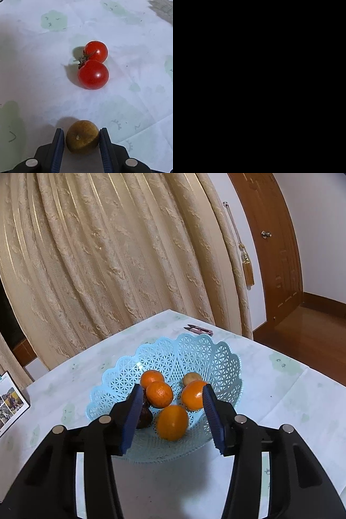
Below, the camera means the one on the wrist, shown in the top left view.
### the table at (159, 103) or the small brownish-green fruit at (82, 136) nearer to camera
the small brownish-green fruit

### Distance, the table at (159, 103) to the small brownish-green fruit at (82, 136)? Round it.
9 cm

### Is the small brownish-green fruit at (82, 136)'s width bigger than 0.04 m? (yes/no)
no

